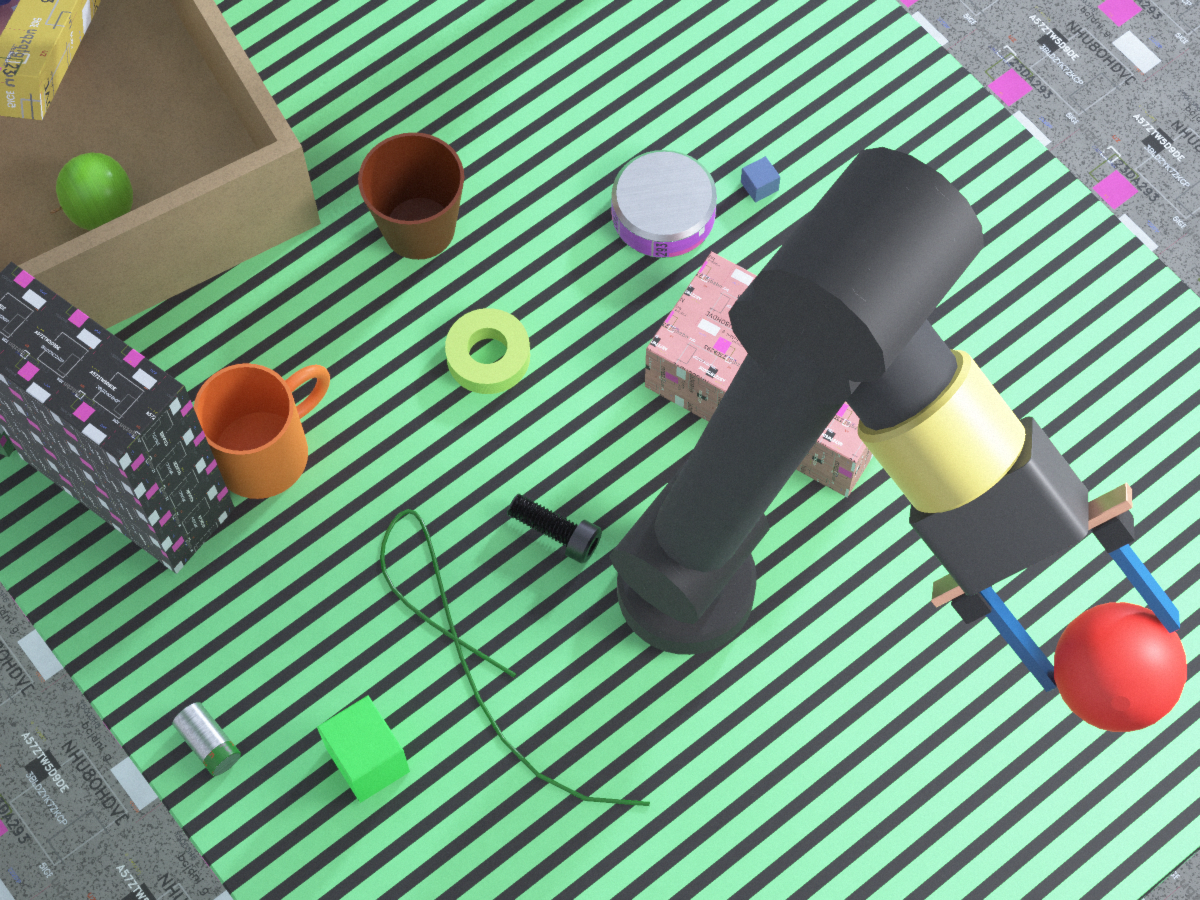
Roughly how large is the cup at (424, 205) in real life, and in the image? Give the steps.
Real size ≈ 9.9 cm
Edges: (390, 137), (445, 247)
Size in the image = √((445 - 390)² + (247 - 137)²) = 123 px
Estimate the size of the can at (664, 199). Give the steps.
Real size ≈ 8.9 cm
Edges: (664, 150), (664, 257)
Size in the image = 257 - 150 = 107 px
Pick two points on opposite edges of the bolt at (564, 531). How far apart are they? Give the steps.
Real size ≈ 7.4 cm
Edges: (510, 505), (595, 547)
Size in the image = √((595 - 510)² + (547 - 505)²) = 95 px
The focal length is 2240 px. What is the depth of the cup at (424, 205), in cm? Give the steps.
Distance from the camera = focal length · real size / size in the image = 2240 · 9.9 / 123 = 180.3 cm
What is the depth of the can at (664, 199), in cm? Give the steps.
Distance from the camera = focal length · real size / size in the image = 2240 · 8.9 / 107 = 186.3 cm
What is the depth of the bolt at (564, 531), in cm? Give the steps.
Distance from the camera = focal length · real size / size in the image = 2240 · 7.4 / 95 = 174.5 cm
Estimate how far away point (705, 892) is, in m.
1.61
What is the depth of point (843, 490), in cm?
172.5
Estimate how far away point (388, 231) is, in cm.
177.2
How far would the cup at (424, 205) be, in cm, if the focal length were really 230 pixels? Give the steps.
Distance from the camera = focal length · real size / size in the image = 230 · 9.9 / 123 = 18.5 cm
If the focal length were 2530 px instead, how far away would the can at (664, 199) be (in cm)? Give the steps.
Distance from the camera = focal length · real size / size in the image = 2530 · 8.9 / 107 = 210.4 cm
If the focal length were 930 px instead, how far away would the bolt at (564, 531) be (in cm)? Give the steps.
Distance from the camera = focal length · real size / size in the image = 930 · 7.4 / 95 = 72.4 cm
